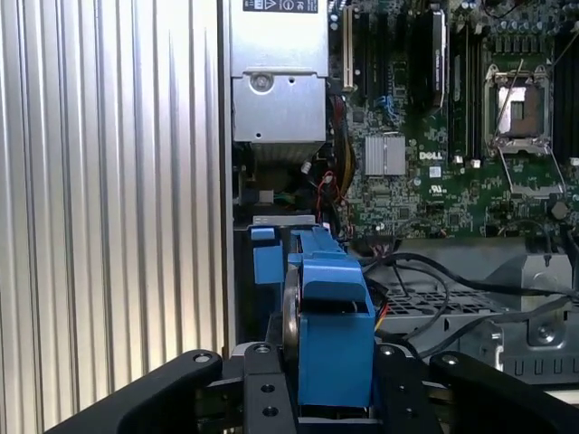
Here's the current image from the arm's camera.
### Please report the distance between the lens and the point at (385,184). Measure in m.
0.392 meters

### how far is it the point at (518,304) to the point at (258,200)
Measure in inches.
10.2 inches

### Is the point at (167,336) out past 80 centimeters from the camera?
No

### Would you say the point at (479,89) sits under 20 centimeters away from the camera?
No

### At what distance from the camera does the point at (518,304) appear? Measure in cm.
32.7 centimeters

